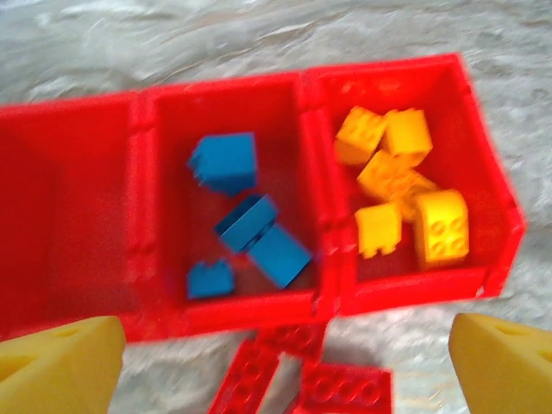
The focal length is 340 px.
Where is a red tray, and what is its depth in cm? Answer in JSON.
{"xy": [108, 220], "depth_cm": 29.6}
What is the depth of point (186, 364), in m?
0.262
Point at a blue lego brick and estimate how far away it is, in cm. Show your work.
Position in the image: (208, 282)
Opposite edges: (187, 281), (233, 277)
Size in pixels = sqrt((233 - 187)^2 + (281 - 277)^2) = 46 px
Physical size: about 3.4 cm
Depth = focal length * physical size / size in pixels = 340 * 3.4 / 46 = 25.1 cm
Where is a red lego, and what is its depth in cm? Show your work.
Position in the image: (246, 383)
Opposite edges: (227, 375), (264, 393)
Size in pixels = sqrt((264 - 227)^2 + (393 - 375)^2) = 41 px
Physical size: about 2.9 cm
Depth = focal length * physical size / size in pixels = 340 * 2.9 / 41 = 24.0 cm
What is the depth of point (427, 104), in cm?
28.5
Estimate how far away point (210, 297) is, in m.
0.248
